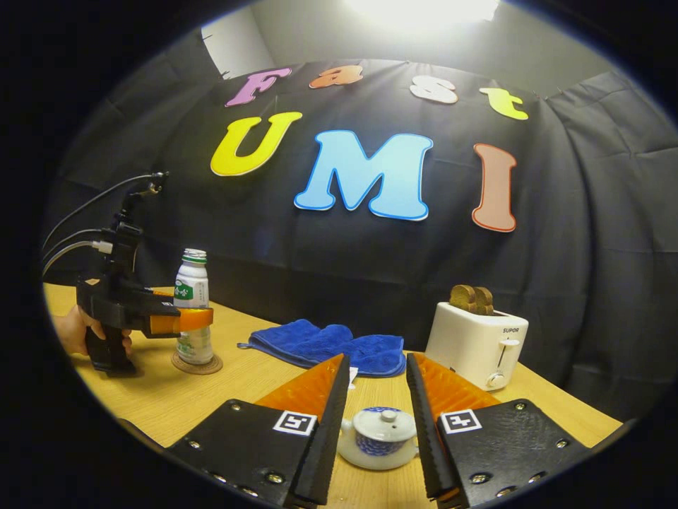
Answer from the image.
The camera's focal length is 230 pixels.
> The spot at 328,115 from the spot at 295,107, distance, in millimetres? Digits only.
168
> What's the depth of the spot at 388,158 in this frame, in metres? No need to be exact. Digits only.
0.57
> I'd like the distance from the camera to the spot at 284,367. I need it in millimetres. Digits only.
351
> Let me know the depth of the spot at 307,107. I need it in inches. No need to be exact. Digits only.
27
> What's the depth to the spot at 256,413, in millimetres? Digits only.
64
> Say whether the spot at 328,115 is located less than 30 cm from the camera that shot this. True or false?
false
